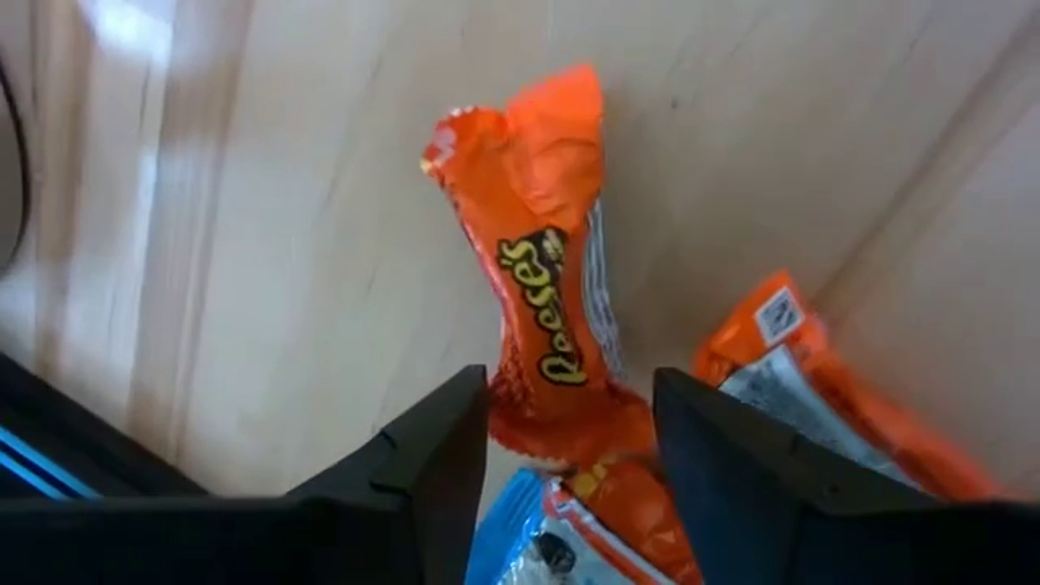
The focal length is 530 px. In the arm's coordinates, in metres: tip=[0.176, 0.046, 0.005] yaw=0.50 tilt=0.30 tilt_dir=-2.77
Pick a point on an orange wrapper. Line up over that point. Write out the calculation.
Orange wrapper: pixel (771, 324)
Going straight down, the gripper lands at: (573, 389)
Offset right in the image ~ 0.036 m
Offset up in the image ~ 0.017 m
Image right, in the arm's axes = (cos(yaw), sin(yaw)) = (cos(0.50), sin(0.50)) = (0.878, 0.479)
Image up, in the arm's axes = (-sin(yaw), cos(yaw)) = (-0.479, 0.878)
Move = offset right * image right + offset up * image up = 0.036 * (0.878, 0.479) + 0.017 * (-0.479, 0.878) = (0.023, 0.032) m
Target = tip + move = (0.176, 0.046) + (0.023, 0.032) = (0.199, 0.078) m
Length of the move = sqrt(0.023**2 + 0.032**2) = 0.039 m
Lined up before moving (within 0.02 m)? 0.039 >= 0.02, so no
